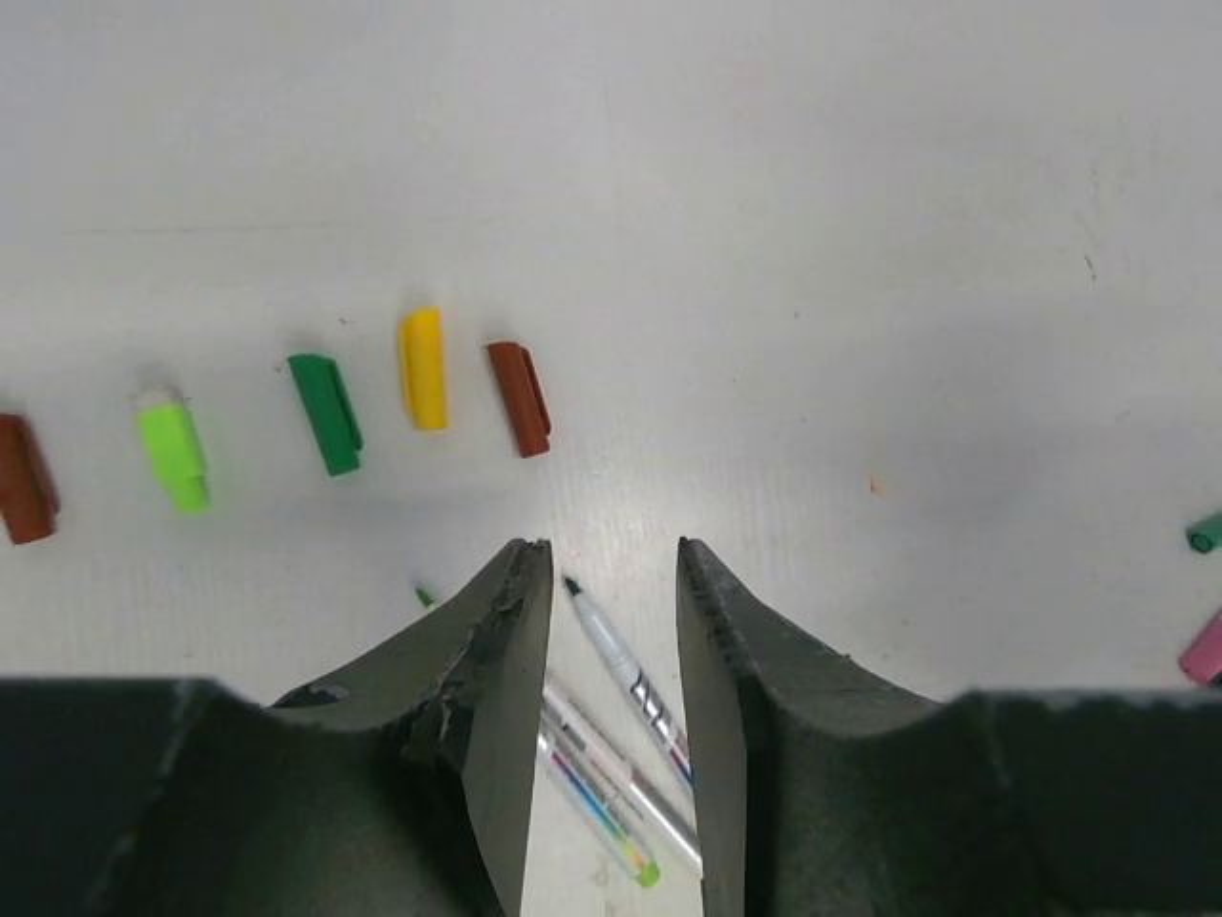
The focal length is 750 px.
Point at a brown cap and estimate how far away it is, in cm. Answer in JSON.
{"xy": [27, 491], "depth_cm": 22.6}
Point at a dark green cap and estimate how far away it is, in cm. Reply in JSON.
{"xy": [316, 373], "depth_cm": 24.7}
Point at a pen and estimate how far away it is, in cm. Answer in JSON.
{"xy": [617, 658], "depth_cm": 27.3}
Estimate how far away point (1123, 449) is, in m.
0.335
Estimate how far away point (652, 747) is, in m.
0.277
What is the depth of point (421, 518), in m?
0.261
